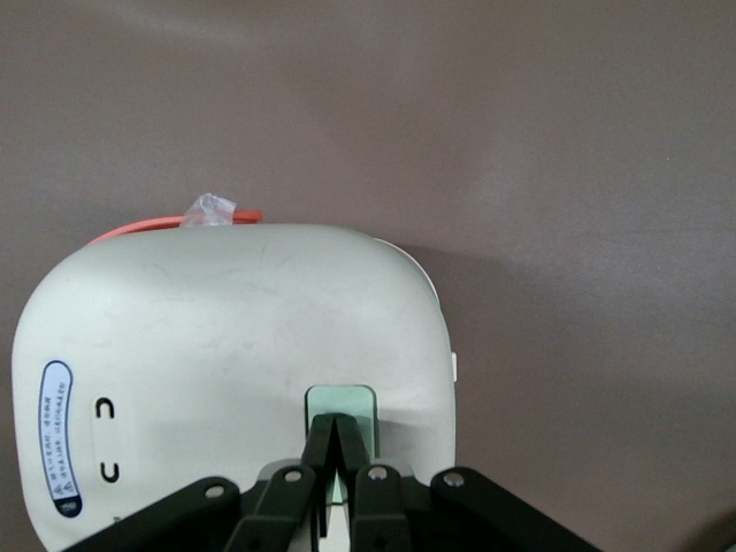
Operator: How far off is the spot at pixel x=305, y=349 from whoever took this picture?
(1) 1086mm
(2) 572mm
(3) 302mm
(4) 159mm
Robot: (4) 159mm
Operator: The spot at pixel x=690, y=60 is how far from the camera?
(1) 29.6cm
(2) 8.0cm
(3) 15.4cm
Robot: (1) 29.6cm
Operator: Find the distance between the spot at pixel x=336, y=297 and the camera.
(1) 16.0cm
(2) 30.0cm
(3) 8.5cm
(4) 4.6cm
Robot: (1) 16.0cm
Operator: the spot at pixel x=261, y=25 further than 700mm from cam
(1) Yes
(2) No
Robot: (2) No
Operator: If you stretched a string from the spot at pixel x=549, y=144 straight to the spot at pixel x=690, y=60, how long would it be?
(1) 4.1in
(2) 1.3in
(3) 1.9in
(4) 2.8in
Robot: (1) 4.1in
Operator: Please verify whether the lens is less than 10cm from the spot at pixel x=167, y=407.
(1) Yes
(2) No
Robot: (2) No
